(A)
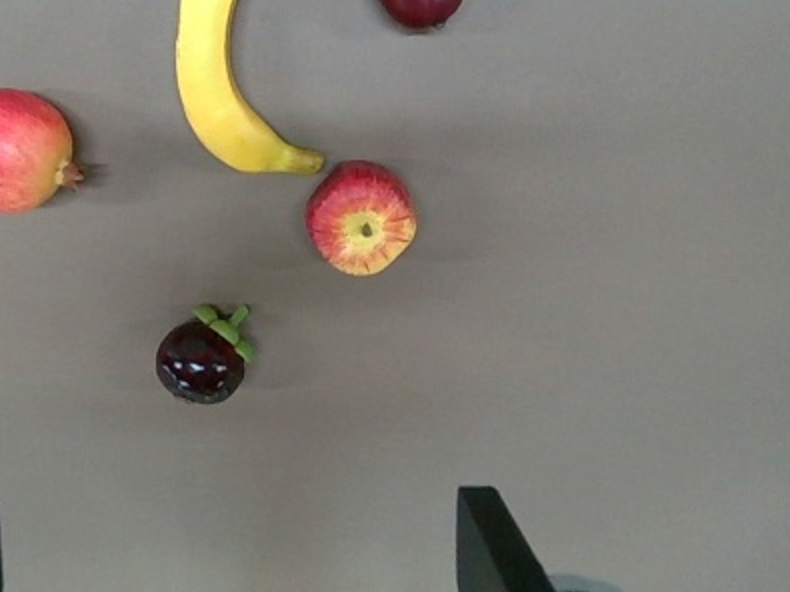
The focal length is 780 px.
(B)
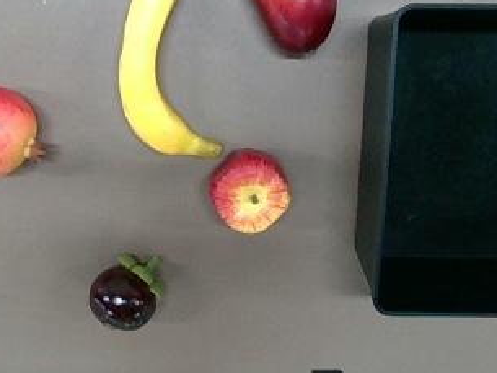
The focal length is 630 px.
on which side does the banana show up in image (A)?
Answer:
left
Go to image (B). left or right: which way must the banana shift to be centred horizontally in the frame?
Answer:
right
